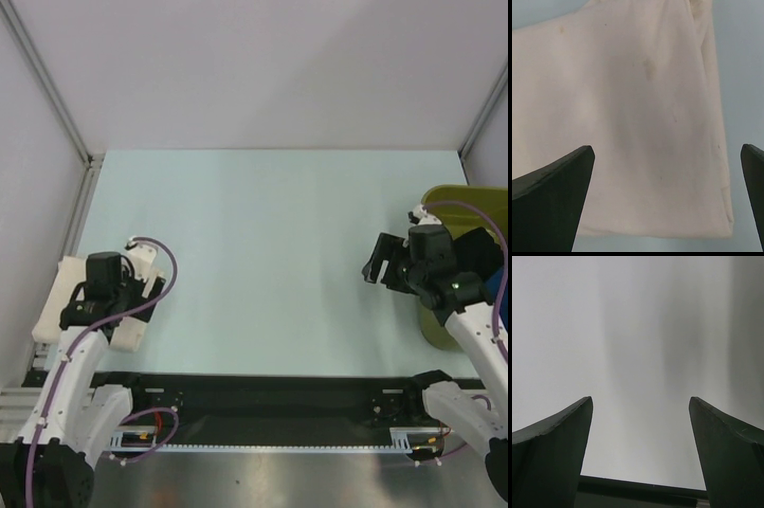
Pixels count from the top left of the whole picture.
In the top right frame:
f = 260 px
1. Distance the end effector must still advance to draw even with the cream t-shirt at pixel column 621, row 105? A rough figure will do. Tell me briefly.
Roughly 83 mm.
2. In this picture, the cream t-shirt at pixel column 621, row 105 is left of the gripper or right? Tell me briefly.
The cream t-shirt at pixel column 621, row 105? left.
